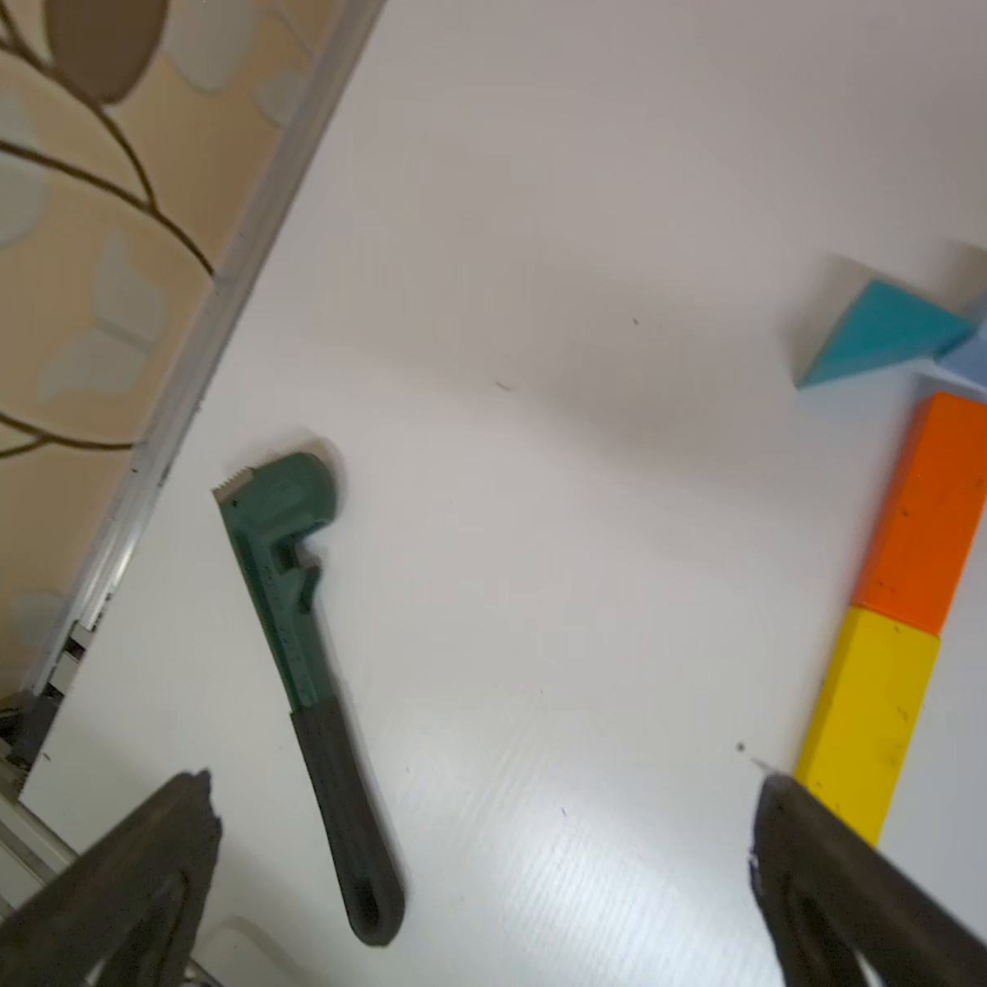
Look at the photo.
The depth at the orange bar near x=958, y=433 is 222 millimetres.
In real life, the orange bar near x=958, y=433 is about 89 millimetres long.
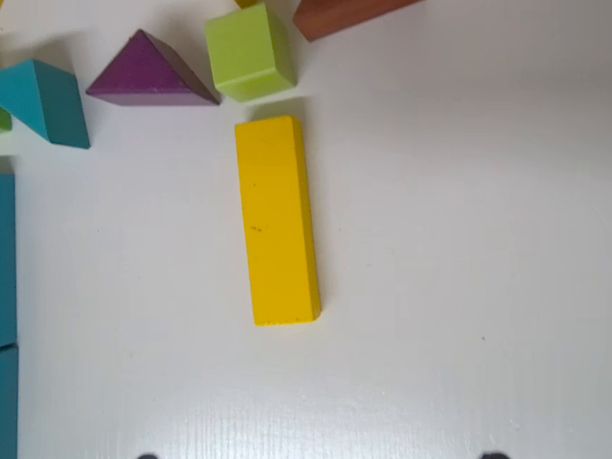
The depth at the yellow bar near x=272, y=175 is 224 millimetres.
